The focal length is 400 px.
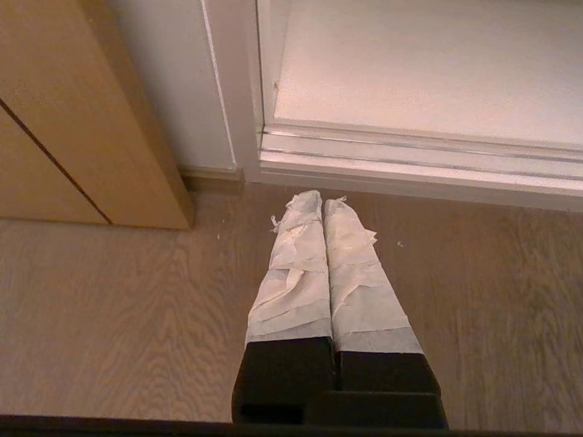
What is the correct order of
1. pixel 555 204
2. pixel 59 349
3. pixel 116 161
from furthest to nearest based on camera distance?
pixel 555 204, pixel 59 349, pixel 116 161

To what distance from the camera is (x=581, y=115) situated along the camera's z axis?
0.80 meters

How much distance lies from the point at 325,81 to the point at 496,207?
432 mm

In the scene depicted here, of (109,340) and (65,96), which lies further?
(109,340)

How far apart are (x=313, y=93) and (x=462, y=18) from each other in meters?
0.42

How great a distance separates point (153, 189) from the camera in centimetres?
59.4

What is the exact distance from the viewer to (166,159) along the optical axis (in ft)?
1.85

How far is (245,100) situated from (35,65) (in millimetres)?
280

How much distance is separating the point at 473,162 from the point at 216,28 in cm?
53.4

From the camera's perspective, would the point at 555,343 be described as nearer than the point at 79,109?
No

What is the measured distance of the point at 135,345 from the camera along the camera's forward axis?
2.155ft

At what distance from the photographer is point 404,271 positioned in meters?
0.73

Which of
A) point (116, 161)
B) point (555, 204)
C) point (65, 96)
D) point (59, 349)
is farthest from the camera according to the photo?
point (555, 204)

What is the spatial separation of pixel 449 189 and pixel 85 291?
70.8 centimetres

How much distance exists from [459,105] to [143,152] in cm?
62.8

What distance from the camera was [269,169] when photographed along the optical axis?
2.520 feet

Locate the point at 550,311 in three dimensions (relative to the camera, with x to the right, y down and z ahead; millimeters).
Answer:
(464, 167, 708)

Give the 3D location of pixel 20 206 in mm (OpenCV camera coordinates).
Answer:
(-476, -21, 675)

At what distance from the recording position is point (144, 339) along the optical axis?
662mm

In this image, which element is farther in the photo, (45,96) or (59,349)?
(59,349)

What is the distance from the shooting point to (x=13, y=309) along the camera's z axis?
67.7 centimetres

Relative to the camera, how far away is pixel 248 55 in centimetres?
52.7

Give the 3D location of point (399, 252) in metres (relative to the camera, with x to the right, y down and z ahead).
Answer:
(0.204, 0.065, 0.749)
